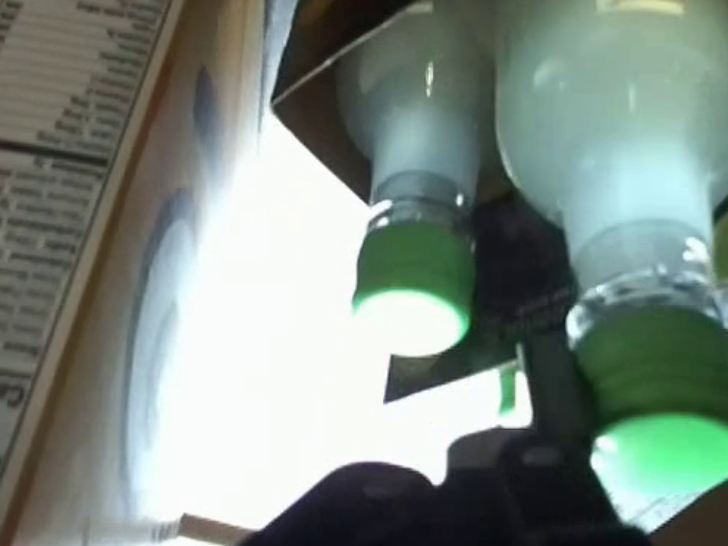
The estimated depth of the bottle at <624, 66> from the camera is 7.3 inches.
The estimated depth of the spot at pixel <295, 78> from the camera is 9.7 inches.
The estimated depth of the spot at pixel <11, 545> from the camera is 6.1 inches.
The estimated depth of the spot at pixel <201, 16> from the camera is 9.5 inches.
The estimated depth of the spot at pixel <596, 102> from the camera is 7.3 inches.
The estimated depth of the spot at pixel <401, 301> from the camera is 8.4 inches.
The spot at pixel <580, 160> has a depth from the camera of 7.3 inches.
